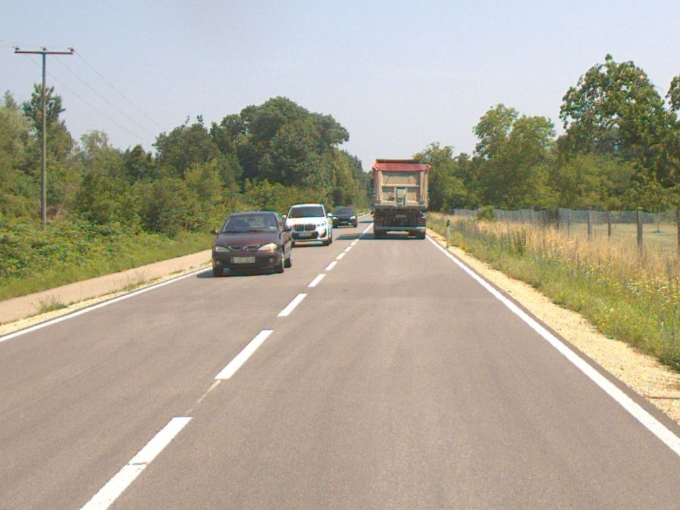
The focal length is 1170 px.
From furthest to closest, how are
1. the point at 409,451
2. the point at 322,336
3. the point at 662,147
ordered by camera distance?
the point at 662,147 → the point at 322,336 → the point at 409,451

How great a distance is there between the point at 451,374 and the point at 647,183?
30.9 meters

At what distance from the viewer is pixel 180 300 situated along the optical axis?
66.5 ft

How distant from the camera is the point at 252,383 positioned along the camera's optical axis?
10.4 m

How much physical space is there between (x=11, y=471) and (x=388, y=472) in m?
2.25

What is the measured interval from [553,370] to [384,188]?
4270 centimetres

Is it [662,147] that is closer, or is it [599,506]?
[599,506]

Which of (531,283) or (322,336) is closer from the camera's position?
(322,336)

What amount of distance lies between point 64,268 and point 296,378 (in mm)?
22100

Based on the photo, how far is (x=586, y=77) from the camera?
44982 millimetres

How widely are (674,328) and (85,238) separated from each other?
28178mm

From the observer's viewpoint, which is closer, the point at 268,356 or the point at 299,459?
the point at 299,459

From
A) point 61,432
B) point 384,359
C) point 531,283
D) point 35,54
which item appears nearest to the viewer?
point 61,432

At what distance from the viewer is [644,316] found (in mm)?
15078

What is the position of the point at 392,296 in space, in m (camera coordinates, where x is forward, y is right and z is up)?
(19.90, 0.89, -0.68)

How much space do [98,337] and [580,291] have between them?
8822mm

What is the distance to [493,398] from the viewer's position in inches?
373

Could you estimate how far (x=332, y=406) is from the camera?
9155mm

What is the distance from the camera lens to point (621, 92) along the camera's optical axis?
43.1 meters

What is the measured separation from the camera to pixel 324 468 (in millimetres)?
6986

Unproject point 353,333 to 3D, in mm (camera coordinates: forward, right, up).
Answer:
(14074, 164, -896)

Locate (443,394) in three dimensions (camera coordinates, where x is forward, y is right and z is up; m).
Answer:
(9.60, 0.85, -1.09)

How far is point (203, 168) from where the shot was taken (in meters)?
62.6
